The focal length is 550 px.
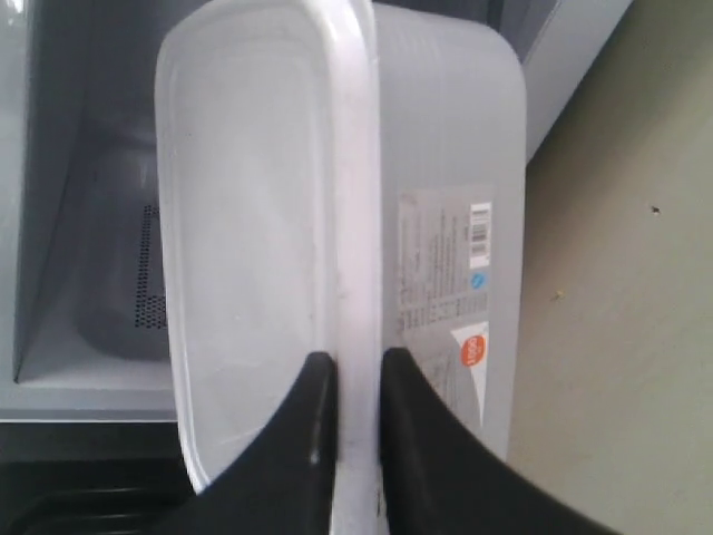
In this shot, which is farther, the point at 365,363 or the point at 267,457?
the point at 365,363

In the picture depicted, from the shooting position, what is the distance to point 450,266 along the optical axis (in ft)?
0.46

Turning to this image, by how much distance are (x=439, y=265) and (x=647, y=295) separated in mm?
131

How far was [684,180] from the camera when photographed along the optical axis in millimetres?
217

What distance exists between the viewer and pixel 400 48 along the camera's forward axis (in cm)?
12.1

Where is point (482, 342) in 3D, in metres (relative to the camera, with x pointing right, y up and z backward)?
(0.036, -0.028, -0.154)

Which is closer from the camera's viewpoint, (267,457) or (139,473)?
(267,457)

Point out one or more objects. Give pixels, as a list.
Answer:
- translucent white rectangular plastic container (246, 223)

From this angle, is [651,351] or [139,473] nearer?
[651,351]

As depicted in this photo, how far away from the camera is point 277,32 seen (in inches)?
5.71

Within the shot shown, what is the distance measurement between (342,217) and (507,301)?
0.226ft

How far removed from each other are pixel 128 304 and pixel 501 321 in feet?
0.88

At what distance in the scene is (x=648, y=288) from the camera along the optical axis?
0.22 meters

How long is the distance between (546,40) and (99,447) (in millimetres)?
277

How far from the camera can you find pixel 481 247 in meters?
0.15

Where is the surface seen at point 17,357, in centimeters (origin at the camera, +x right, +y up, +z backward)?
(-16.1, -5.4, -26.5)

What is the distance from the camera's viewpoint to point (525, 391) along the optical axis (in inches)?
10.74

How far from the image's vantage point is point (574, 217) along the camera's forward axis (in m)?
0.26
